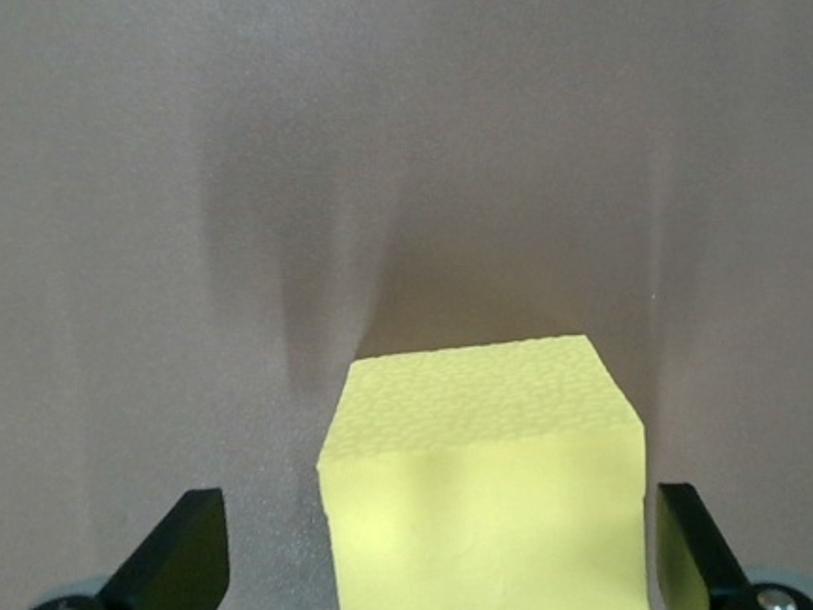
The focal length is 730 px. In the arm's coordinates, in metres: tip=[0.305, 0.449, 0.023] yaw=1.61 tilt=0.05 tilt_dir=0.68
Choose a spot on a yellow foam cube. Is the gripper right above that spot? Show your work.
Yellow foam cube: pixel (482, 465)
Where the gripper would land: (441, 498)
Error right in the image ≈ 0.009 m
Error up in the image ≈ 0.024 m
Image right, in the arm's axes = (cos(yaw), sin(yaw)) = (cos(1.61), sin(1.61)) = (-0.039, 0.999)
Image up, in the arm's axes = (-sin(yaw), cos(yaw)) = (-0.999, -0.039)
Move = error right · image right + error up · image up = 0.009 · (-0.039, 0.999) + 0.024 · (-0.999, -0.039) = (-0.024, 0.008) m
New position = tip + move = (0.305, 0.449) + (-0.024, 0.008) = (0.281, 0.457) m
Distance to move = √((-0.024)² + 0.008²) = 0.025 m
Lined up (within 0.02 m)? 0.025 ≥ 0.02, so no
